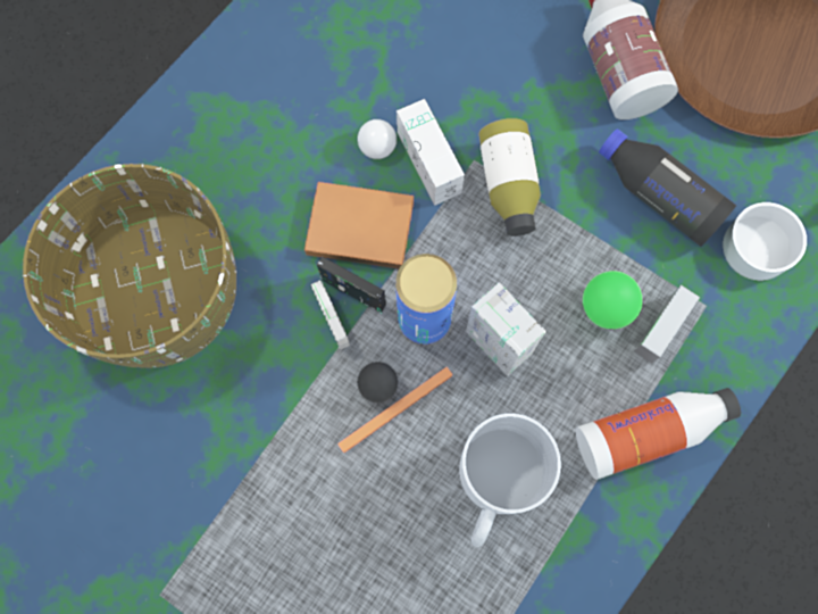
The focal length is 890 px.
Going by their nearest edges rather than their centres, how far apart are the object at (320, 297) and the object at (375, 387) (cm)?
3
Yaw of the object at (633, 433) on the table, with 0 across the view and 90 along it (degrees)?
19
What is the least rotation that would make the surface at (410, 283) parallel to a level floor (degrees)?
0
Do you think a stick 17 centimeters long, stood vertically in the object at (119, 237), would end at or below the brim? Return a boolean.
False
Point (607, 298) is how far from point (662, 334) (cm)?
7
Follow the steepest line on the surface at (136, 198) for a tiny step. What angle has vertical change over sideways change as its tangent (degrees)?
82
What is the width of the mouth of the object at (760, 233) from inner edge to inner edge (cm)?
7
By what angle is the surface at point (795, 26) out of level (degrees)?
0
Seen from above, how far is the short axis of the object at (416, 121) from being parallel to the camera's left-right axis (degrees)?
24
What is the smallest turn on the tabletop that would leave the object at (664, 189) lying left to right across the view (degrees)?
42
